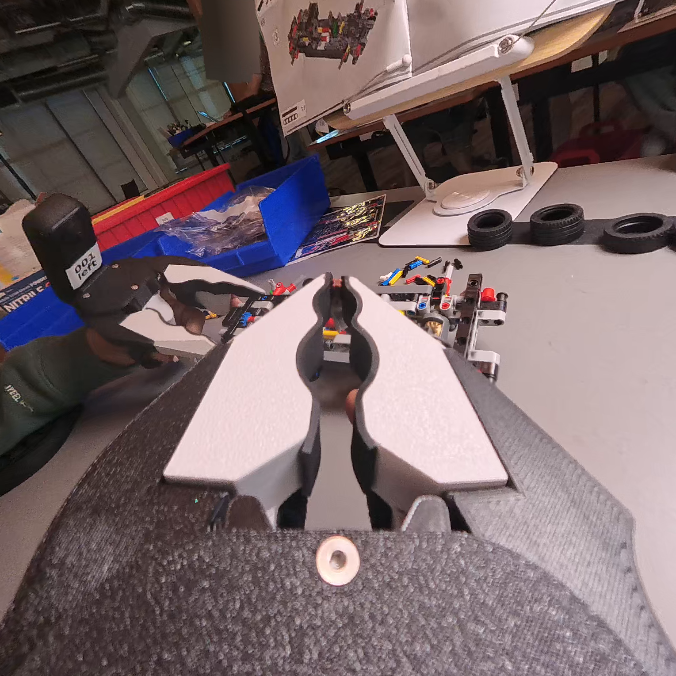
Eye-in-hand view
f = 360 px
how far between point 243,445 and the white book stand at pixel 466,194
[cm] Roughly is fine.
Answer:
48cm.
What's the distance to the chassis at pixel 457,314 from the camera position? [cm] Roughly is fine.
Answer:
23cm.
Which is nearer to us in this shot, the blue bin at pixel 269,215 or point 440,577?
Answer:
Point 440,577.
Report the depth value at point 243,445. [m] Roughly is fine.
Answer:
0.07m.
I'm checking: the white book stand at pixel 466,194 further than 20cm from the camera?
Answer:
Yes.
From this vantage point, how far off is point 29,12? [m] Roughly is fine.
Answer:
3.88m.
